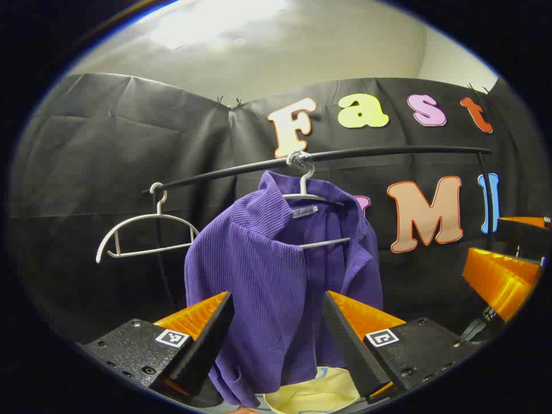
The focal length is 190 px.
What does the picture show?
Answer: A gripper faces a purple ribbed garment and white hangers on a black rail, with colourful letters on a black backdrop behind.
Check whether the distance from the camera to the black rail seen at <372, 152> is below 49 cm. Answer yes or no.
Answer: yes
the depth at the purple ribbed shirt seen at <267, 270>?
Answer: approx. 22 cm
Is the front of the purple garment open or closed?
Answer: The front of the purple garment is open.
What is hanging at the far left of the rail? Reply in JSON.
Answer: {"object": "white clothes hanger"}
